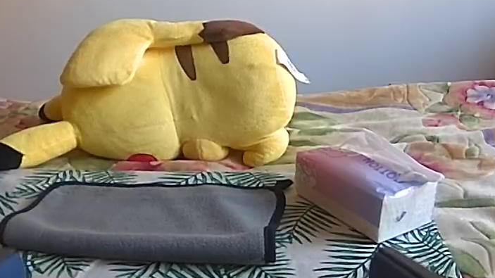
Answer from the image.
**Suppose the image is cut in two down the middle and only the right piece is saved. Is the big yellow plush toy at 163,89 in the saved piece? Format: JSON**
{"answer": "no"}

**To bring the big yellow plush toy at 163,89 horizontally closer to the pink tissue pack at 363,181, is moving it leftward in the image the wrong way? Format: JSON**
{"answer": "yes"}

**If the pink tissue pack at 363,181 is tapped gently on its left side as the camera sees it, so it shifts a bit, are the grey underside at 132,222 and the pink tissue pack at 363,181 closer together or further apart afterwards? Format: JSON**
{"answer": "further apart"}

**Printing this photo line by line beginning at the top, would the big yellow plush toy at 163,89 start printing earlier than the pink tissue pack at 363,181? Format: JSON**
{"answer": "yes"}

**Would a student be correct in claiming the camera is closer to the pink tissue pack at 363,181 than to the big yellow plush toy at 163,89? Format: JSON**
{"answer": "yes"}

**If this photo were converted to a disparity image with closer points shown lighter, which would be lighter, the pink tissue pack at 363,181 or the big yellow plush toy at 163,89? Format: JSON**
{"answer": "the pink tissue pack"}

